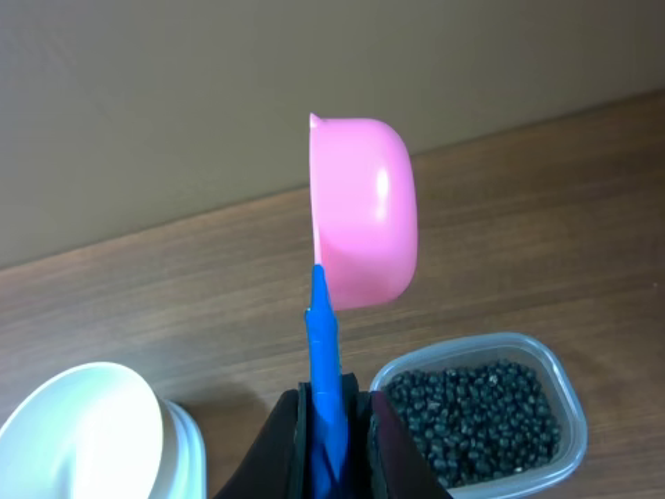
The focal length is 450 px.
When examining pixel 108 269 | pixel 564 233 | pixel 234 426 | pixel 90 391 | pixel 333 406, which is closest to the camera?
pixel 333 406

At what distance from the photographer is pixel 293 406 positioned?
82mm

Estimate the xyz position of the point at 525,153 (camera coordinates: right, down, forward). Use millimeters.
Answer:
(246, -123, 567)

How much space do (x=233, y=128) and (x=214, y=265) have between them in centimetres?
17.3

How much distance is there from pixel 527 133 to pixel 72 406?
0.606 m

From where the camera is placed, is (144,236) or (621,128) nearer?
(621,128)

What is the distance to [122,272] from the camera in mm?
604

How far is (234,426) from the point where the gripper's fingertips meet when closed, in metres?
0.405

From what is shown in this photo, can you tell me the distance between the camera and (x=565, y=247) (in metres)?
0.486

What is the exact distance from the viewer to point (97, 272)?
614mm

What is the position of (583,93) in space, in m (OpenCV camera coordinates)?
(0.319, -0.198, 0.562)

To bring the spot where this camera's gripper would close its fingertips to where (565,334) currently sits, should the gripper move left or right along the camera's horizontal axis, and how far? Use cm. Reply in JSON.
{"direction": "right", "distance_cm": 22.9}

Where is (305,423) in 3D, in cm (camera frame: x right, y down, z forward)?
(-0.5, 3.0, 7.9)

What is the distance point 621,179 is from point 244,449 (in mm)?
514

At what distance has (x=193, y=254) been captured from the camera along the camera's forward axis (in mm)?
593

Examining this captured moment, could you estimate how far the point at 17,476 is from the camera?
0.397 m

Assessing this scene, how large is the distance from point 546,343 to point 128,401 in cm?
40.9

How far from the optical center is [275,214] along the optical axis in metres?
0.601

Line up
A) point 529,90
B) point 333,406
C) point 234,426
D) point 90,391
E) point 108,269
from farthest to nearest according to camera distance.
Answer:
point 108,269 → point 529,90 → point 234,426 → point 90,391 → point 333,406

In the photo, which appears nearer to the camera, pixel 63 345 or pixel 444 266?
pixel 444 266

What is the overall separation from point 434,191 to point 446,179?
2.5 cm

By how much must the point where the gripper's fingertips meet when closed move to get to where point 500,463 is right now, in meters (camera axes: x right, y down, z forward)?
(0.134, 0.137, 0.261)

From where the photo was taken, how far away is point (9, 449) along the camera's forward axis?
39.6 cm

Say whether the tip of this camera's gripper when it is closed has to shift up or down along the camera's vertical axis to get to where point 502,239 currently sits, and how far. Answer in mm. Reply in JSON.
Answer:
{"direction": "up", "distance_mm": 47}

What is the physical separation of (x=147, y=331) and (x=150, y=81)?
0.943 feet

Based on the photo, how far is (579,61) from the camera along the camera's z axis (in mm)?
521

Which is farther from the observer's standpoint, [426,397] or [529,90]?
[529,90]
